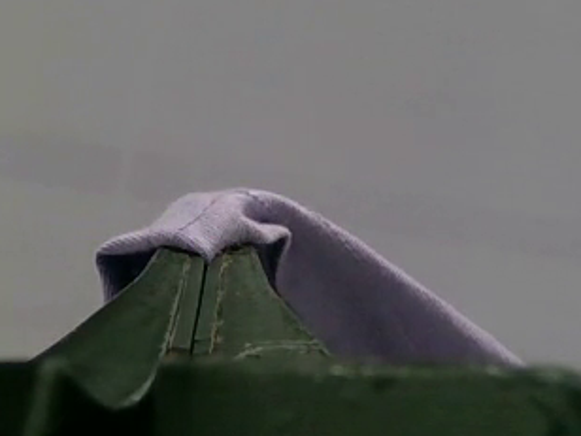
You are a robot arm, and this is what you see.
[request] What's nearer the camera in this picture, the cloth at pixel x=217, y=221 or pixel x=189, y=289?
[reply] Going with pixel x=189, y=289.
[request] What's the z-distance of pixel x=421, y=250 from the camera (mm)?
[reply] It's about 880 millimetres away.
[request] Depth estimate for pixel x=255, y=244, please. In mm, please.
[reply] 136 millimetres, roughly.
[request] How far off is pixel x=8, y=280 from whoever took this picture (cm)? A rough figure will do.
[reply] Its depth is about 75 centimetres.
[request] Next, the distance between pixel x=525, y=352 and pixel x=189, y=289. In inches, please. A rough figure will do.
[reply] Just about 36 inches.
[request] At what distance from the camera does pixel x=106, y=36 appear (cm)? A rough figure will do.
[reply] About 71 centimetres from the camera.
